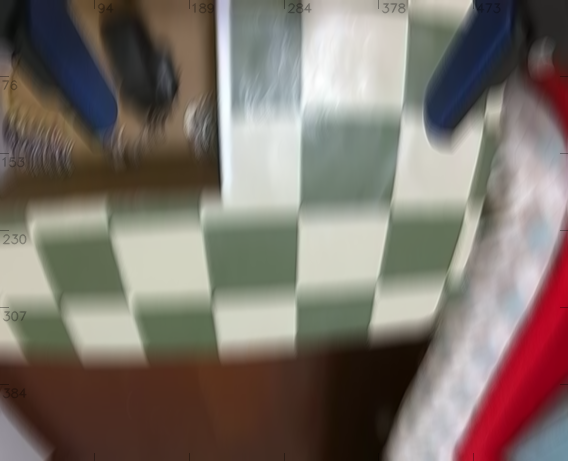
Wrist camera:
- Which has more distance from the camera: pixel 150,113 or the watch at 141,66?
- Pixel 150,113
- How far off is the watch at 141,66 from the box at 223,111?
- 0.056 m
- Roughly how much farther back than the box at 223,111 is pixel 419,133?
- 0.093 m
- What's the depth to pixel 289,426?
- 1.245 m
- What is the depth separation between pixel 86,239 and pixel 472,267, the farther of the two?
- 0.105 m
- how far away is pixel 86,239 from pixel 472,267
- 0.395 m
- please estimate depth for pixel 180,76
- 0.230 m
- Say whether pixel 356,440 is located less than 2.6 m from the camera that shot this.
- Yes
